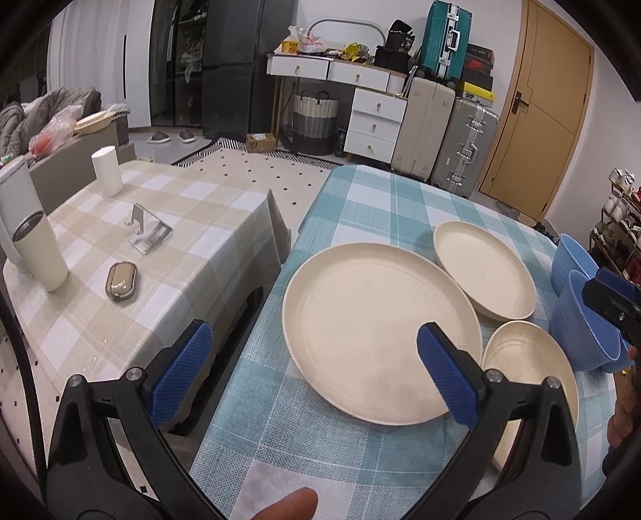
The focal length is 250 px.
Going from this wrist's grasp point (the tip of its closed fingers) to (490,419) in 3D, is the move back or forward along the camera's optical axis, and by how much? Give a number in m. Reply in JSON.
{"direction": "back", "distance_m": 0.087}

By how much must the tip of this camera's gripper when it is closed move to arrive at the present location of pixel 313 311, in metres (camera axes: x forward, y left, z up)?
(0.149, 0.000, -0.037)

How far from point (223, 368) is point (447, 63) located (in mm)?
2256

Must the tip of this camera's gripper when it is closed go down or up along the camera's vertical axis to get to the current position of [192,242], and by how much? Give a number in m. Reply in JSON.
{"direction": "up", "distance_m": 0.052}

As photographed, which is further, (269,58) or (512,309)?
(269,58)

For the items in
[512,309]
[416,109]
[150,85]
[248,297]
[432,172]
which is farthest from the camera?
[150,85]

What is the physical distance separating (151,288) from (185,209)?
260 millimetres

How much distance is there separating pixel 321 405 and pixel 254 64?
232.1 cm

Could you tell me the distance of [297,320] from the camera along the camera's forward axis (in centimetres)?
26.0

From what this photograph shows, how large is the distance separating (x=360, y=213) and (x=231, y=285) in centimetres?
34.8

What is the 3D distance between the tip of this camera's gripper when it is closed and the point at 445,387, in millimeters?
78

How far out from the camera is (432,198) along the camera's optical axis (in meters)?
0.573

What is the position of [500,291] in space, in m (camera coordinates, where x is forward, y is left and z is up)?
(0.334, -0.325, -0.073)

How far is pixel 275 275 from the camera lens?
0.819 m

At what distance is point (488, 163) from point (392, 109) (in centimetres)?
135.7

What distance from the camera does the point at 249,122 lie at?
6.549ft

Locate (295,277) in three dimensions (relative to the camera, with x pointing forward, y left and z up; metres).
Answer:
(0.272, 0.020, -0.030)

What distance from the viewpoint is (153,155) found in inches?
75.00

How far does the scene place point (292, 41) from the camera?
152.5 centimetres

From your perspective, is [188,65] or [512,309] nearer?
[512,309]

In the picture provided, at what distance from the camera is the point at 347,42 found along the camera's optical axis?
65.52 inches

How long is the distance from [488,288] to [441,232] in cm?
13.7

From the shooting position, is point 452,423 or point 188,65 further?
point 188,65

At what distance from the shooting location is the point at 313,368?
0.226 metres

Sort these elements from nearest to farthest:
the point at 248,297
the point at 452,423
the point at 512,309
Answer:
the point at 452,423 → the point at 512,309 → the point at 248,297

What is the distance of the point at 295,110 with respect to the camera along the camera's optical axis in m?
1.910

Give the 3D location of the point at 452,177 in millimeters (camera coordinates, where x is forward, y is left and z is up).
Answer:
(1761, -1160, 607)
